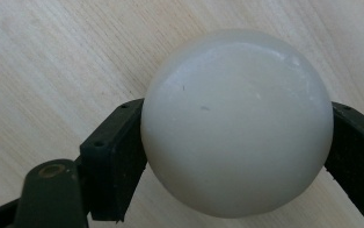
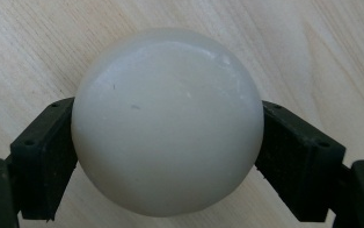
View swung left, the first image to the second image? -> no
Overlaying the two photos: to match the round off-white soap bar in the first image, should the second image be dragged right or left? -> right
